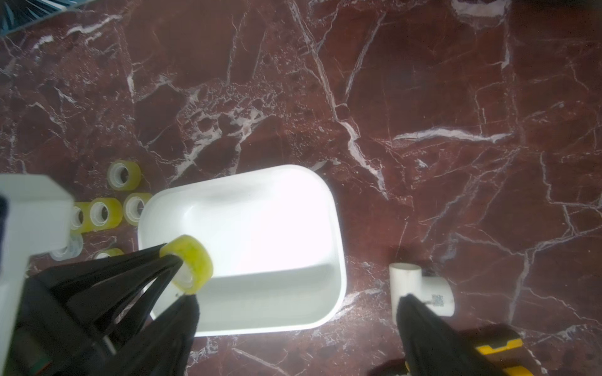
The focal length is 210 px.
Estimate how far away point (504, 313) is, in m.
0.25
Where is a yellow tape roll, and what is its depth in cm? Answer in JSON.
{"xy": [195, 272], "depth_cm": 18.2}
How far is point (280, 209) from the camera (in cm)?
29.5
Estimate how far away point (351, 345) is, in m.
0.28
